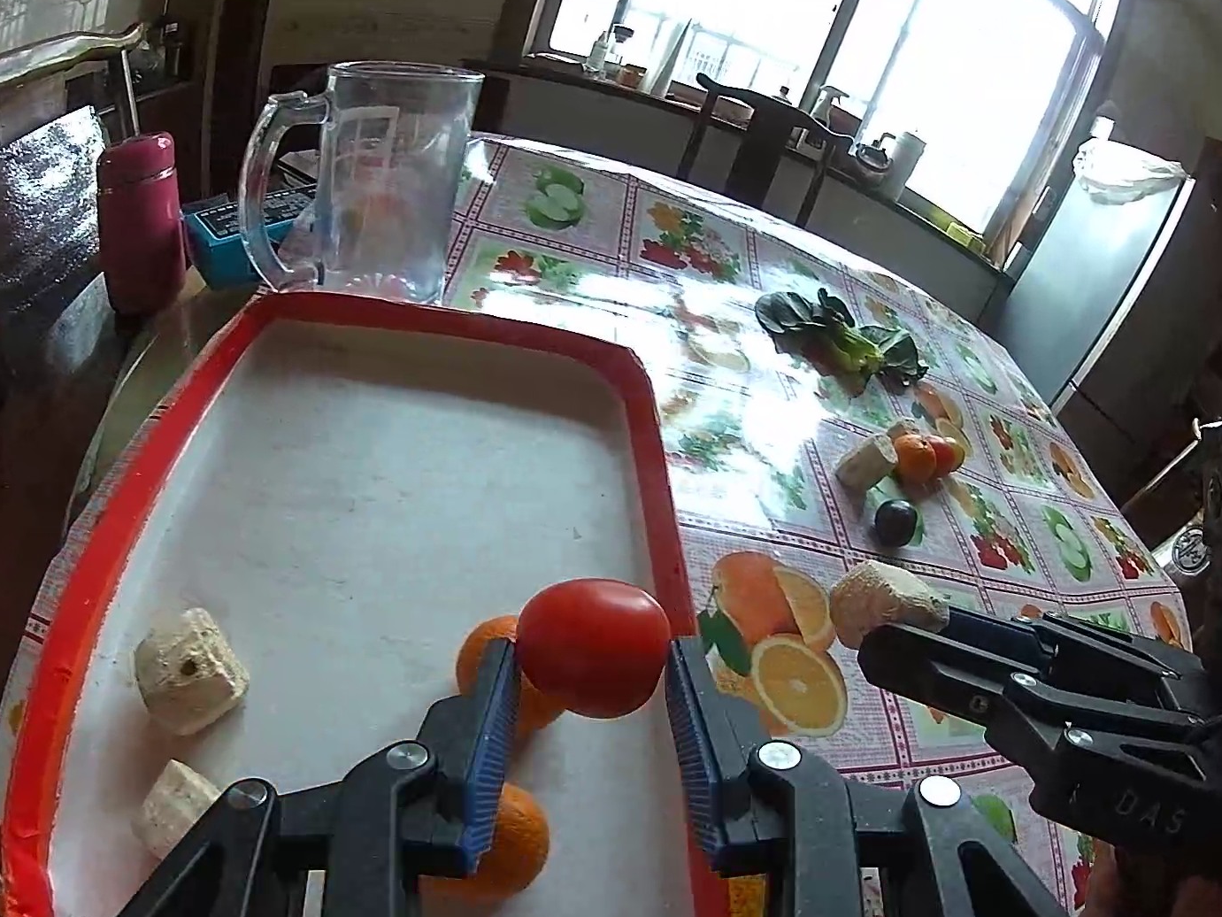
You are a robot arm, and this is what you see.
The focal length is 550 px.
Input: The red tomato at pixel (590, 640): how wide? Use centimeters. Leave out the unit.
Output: 3.2
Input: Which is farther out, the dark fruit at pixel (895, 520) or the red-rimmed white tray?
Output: dark fruit
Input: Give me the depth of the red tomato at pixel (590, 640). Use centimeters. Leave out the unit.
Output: 10.7
